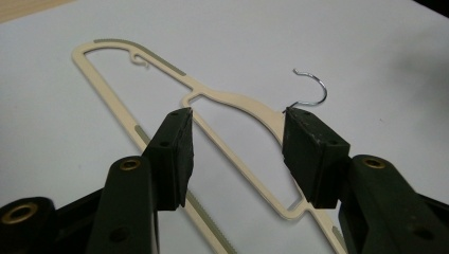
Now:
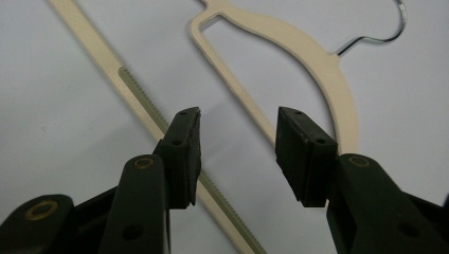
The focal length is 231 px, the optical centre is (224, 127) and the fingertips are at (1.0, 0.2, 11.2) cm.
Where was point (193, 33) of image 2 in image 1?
[184, 105]
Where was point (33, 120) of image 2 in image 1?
[74, 159]
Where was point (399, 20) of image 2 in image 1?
[323, 91]
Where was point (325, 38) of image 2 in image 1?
[272, 104]
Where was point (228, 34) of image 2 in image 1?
[208, 106]
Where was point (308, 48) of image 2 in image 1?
[261, 110]
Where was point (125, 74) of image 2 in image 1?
[139, 129]
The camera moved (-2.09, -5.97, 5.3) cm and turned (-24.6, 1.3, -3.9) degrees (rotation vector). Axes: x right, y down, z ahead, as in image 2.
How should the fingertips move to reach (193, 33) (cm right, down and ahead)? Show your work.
In image 1: (184, 105)
Lens distortion: small
Without the rotation = (184, 105) rotated by (24.6, -1.3, 3.9) degrees = (178, -10)
Parallax in y = -10 - 33 = -43 px
Pixels from centre = -10 - 127 = -137 px
Depth = (focal length * move down - pixels from centre * move ahead) / parallax = (231 * (-5.97) - (-137) * 5.3) / (-43) = (-1379.07 - (-726.1)) / (-43) = -652.97 / (-43) = 15.2 cm
Right of the camera = (x - centre x) * depth / focal length = (193 - 224) * 15.2 / 231 = -2.0 cm
Down from the camera = (y - centre y) * depth / focal length = (33 - 127) * 15.2 / 231 = -6.2 cm
From the fingertips = (right, down, depth) - fingertips = (-2.0, -6.2, 15.2) - (1.0, 0.2, 11.2) = (-3.0, -6.4, 4.0) cm
Between the fingers? no
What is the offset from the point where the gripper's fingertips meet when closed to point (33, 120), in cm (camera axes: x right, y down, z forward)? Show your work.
In image 1: (74, 159)
Lens distortion: small
Without the rotation = (74, 159) rotated by (24.6, -1.3, 3.9) degrees = (61, 46)
Parallax in y = 46 - 120 = -74 px
Pixels from centre = 46 - 127 = -81 px
Depth = (focal length * move down - pixels from centre * move ahead) / parallax = (231 * (-5.97) - (-81) * 5.3) / (-74) = (-1379.07 - (-429.3)) / (-74) = -949.77 / (-74) = 12.8 cm
Right of the camera = (x - centre x) * depth / focal length = (33 - 224) * 12.8 / 231 = -10.6 cm
Down from the camera = (y - centre y) * depth / focal length = (120 - 127) * 12.8 / 231 = -0.4 cm
From the fingertips = (right, down, depth) - fingertips = (-10.6, -0.4, 12.8) - (1.0, 0.2, 11.2) = (-11.6, -0.6, 1.6) cm
Between the fingers? no
